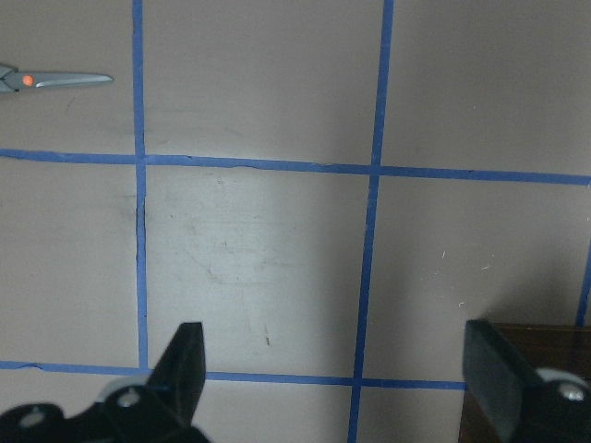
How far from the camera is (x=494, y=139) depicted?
0.439 metres

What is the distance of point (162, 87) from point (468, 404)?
46.5cm

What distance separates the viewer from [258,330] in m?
0.460

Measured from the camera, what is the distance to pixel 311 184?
0.441m

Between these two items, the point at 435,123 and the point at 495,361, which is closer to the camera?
the point at 495,361

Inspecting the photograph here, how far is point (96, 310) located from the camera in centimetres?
45.6

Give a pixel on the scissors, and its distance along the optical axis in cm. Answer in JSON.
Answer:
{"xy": [56, 80], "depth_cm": 41.1}

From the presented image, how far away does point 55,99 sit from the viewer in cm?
42.1

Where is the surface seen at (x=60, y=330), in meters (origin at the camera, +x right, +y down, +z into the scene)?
(-0.257, 0.119, 0.459)

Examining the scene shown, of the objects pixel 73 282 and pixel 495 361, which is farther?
pixel 73 282

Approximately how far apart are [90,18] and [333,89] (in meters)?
0.245

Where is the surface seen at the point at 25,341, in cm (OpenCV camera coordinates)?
(-29.6, 13.0, 46.0)

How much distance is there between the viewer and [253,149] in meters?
0.440

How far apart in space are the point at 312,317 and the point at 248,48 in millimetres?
287

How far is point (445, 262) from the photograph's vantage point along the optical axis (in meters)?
0.452

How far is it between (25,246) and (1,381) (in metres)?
0.156

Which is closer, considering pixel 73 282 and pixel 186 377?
pixel 186 377

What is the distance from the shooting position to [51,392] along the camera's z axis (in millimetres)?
467
